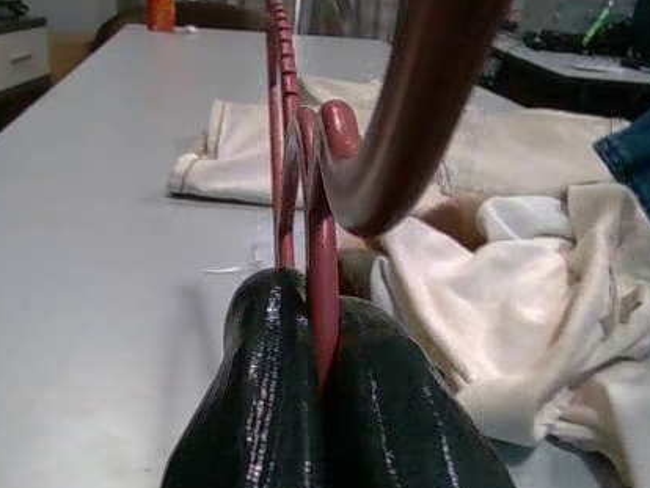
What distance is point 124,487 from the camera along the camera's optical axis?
224mm

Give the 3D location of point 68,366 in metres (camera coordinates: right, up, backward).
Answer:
(-0.117, -0.056, -0.279)

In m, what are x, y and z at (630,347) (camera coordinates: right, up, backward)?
(0.133, -0.046, -0.291)

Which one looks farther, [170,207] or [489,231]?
[170,207]

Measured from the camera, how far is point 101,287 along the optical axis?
0.34 m

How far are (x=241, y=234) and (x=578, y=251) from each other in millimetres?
207

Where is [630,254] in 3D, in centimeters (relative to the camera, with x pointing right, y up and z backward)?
(14.9, -0.6, -32.5)

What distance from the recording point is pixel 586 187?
15.01 inches

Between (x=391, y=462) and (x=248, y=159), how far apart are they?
0.46m

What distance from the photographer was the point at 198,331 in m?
0.32

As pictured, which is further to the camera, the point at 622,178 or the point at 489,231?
the point at 622,178

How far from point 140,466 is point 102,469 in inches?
0.55

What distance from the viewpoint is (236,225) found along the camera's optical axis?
436 mm

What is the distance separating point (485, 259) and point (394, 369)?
0.27 metres

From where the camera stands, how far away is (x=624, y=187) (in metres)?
0.37

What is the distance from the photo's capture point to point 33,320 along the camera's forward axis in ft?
1.01

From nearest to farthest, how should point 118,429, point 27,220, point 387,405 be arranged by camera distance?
point 387,405
point 118,429
point 27,220

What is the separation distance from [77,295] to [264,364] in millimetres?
293

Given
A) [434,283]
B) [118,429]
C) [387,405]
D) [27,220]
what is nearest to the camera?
[387,405]

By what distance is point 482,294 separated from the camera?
0.31 metres

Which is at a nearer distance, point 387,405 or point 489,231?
point 387,405

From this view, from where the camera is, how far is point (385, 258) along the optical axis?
327 mm
